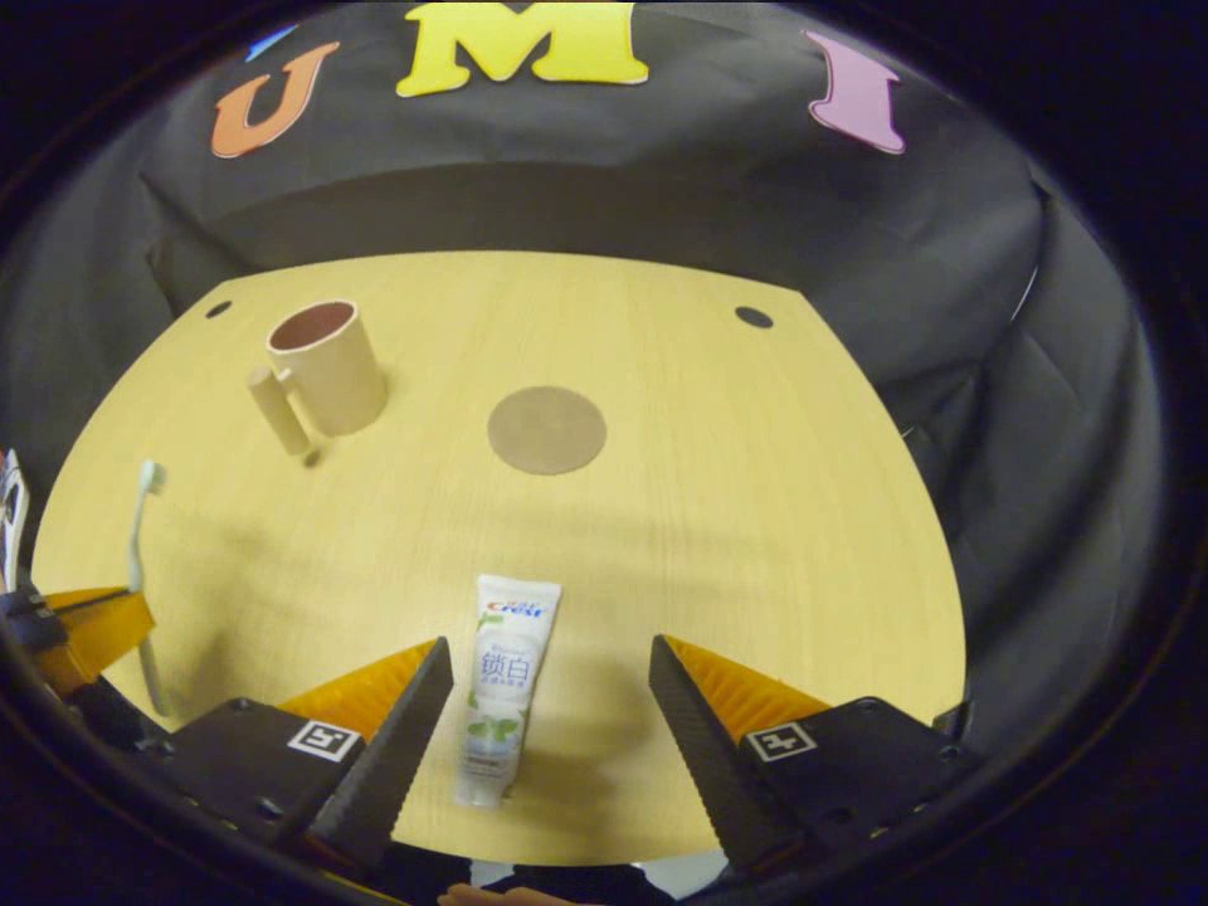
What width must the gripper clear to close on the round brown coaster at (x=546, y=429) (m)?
0.093m
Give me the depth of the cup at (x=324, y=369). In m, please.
0.243m
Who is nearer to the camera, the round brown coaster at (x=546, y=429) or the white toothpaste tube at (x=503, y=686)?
The white toothpaste tube
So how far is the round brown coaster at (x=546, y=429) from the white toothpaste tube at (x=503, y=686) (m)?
0.211m
